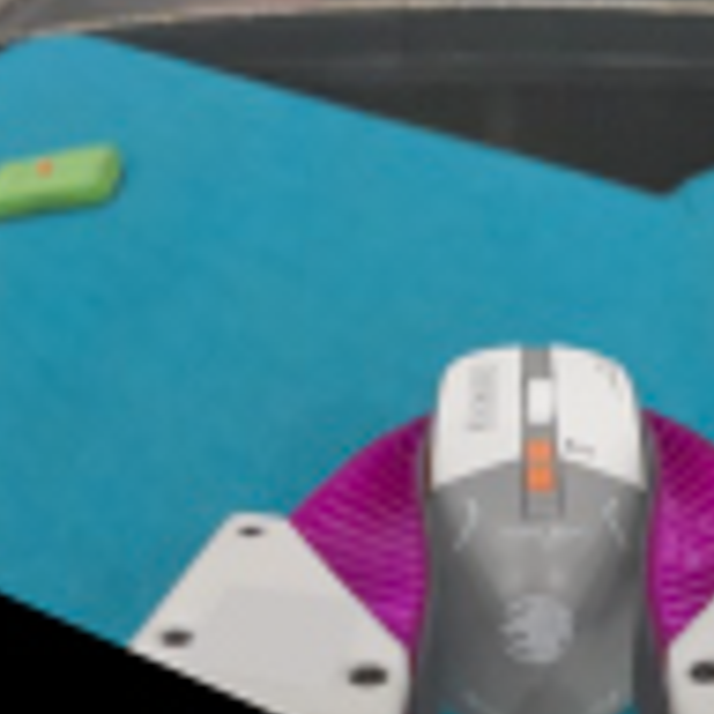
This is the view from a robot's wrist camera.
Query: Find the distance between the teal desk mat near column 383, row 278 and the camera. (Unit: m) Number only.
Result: 0.320
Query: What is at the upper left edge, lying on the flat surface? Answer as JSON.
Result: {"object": "green bar-shaped object with a small orange spot"}
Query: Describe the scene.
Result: A grey and white computer mouse sits at the lower right, in front of ribbed magenta pieces and between pale plates that look like parts of a gripper. Behind it is a flat blue-teal surface, with part of a green object at the left edge. A dark area runs along the top.
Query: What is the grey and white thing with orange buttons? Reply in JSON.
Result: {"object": "computer mouse"}
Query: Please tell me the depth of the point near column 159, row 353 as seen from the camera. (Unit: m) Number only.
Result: 0.307
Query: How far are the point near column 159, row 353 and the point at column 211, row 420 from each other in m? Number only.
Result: 0.050
